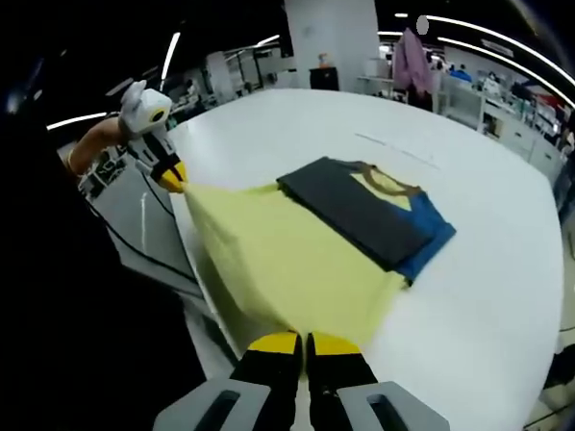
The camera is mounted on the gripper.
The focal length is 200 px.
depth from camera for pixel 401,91 Approx. 223.0 centimetres
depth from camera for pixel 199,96 Approx. 452.2 centimetres
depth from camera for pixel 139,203 Approx. 36.4 centimetres
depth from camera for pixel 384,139 Approx. 53.9 centimetres
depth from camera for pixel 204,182 Approx. 53.0 centimetres
